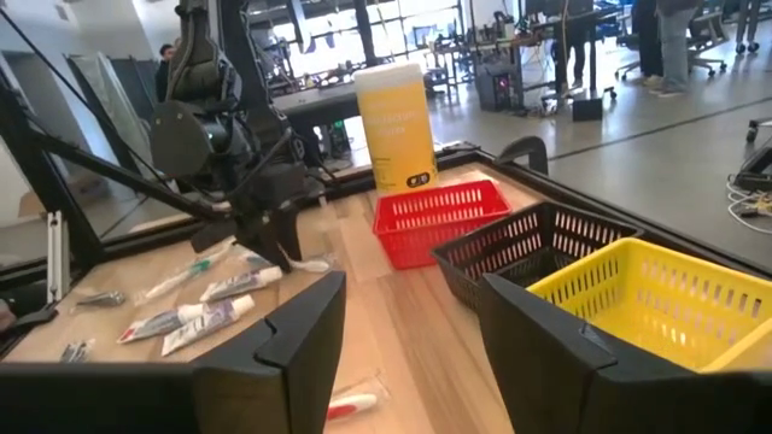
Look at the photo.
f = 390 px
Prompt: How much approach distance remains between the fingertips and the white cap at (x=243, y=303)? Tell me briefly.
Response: Close to 276 millimetres.

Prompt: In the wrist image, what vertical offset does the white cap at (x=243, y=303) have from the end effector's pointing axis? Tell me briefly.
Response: Should be 182 millimetres down.

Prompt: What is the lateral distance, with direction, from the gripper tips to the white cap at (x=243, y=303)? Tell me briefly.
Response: From here, 165 millimetres left.

